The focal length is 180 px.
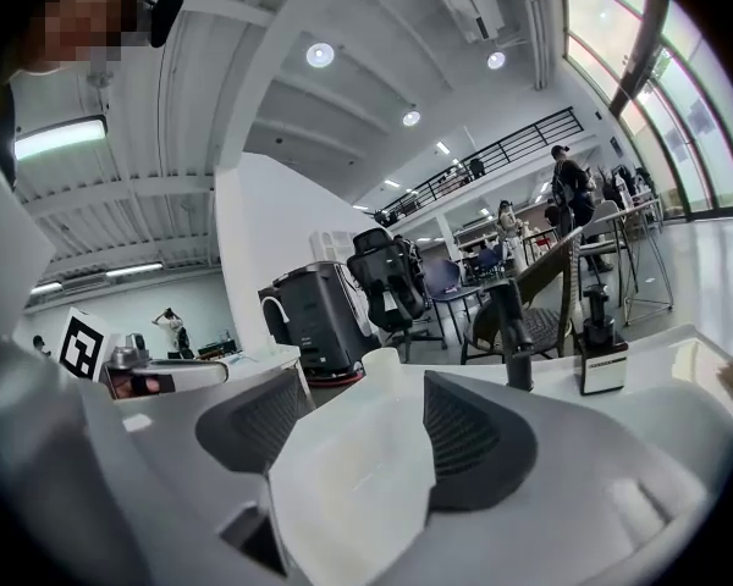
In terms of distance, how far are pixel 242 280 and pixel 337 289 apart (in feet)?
2.742

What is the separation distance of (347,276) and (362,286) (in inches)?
11.65

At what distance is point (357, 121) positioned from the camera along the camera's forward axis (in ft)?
15.295

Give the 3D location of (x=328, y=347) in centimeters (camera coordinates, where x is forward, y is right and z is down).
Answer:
(143.1, -30.3, 43.5)

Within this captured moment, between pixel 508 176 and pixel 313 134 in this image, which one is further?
pixel 313 134

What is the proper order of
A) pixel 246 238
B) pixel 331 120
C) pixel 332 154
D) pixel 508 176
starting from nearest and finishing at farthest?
pixel 246 238 < pixel 508 176 < pixel 331 120 < pixel 332 154

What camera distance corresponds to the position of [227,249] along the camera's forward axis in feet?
4.391

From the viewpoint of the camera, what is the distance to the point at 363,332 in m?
1.701

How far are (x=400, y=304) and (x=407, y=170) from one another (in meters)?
7.076

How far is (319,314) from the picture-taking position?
144.1cm

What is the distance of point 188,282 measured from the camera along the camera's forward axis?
3.304 meters

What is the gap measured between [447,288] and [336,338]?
3.877 ft

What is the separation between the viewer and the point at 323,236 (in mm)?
2960

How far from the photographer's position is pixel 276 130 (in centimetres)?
394.8

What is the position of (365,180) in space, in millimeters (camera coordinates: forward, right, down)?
(6751, 6, -4584)

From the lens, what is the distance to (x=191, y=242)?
263.0cm

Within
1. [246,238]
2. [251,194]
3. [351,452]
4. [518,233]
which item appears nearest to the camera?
[351,452]

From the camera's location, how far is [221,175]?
4.408 ft

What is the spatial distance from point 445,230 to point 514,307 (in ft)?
19.467

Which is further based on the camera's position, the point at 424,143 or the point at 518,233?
the point at 424,143

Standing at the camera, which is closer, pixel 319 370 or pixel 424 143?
pixel 319 370

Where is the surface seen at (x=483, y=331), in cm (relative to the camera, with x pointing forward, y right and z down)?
(52.2, 36.1, 12.2)

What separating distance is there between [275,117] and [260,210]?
393.9cm
